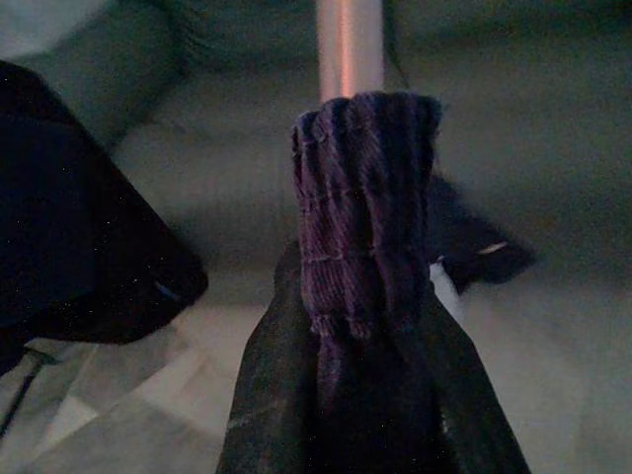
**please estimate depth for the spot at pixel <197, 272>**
60.8 centimeters

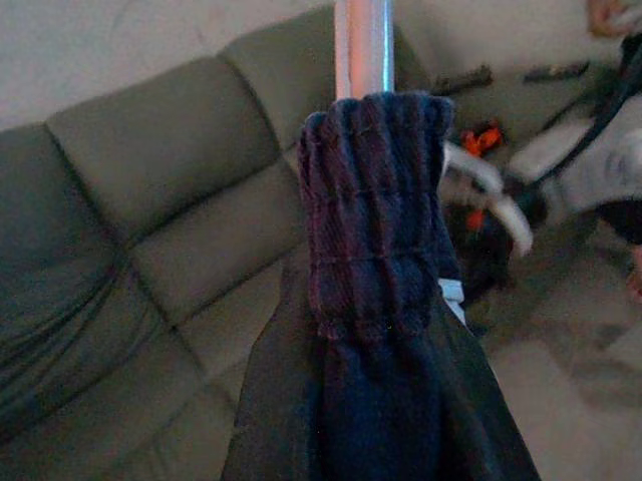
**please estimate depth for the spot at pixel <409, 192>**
6.5 centimeters

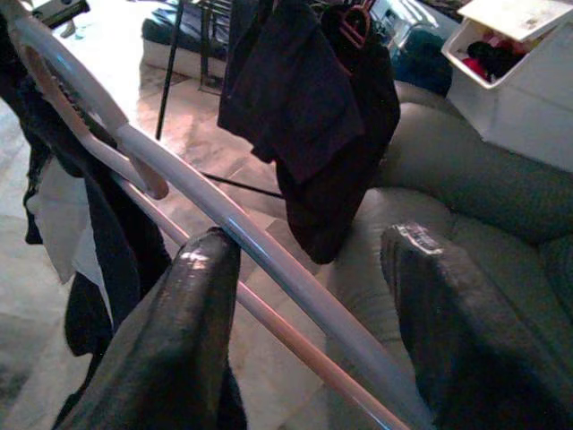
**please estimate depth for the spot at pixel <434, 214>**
80.2 centimeters

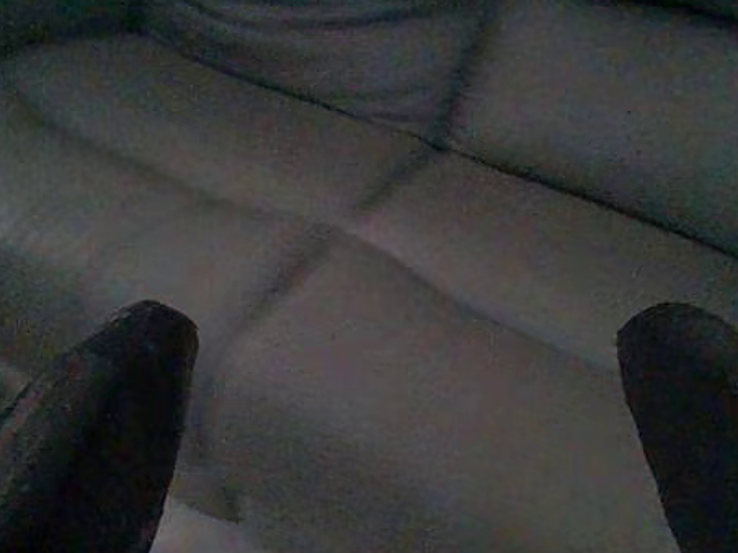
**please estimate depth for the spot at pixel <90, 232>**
56.7 centimeters

